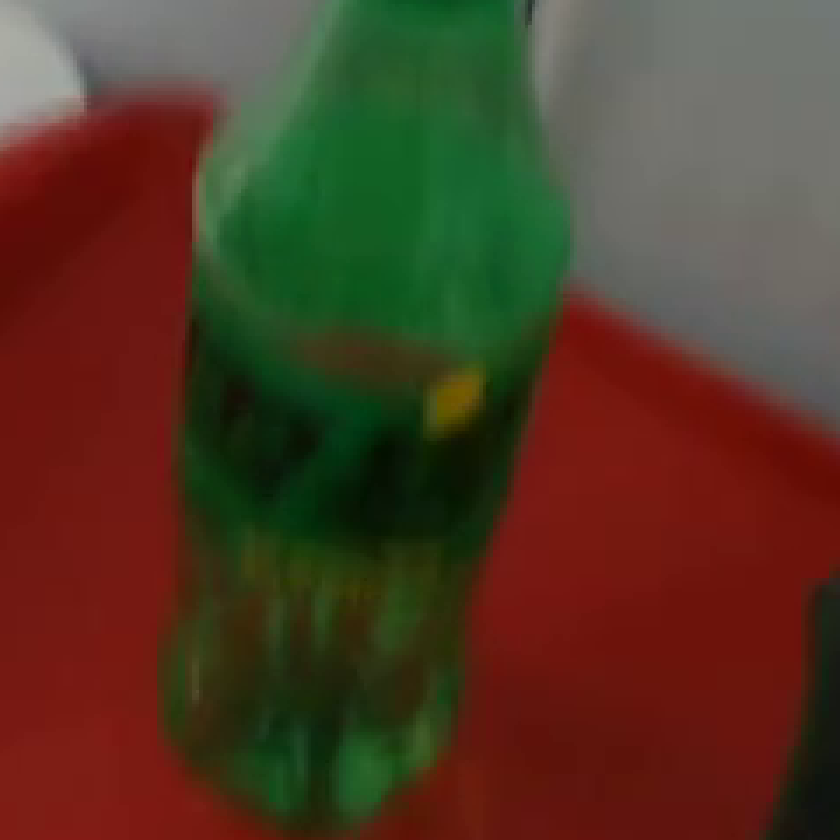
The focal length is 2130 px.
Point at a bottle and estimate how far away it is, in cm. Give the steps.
Location: (376, 211)
Opposite edges: (193, 291), (553, 315)
Size in the image = √((553 − 193)² + (315 − 291)²) = 361 px
Actual size ≈ 5.9 cm
Depth = focal length × actual size / size in the image = 2130 × 5.9 / 361 = 34.8 cm
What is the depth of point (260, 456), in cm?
36.0
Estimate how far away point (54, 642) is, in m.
0.48
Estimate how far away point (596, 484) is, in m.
0.54
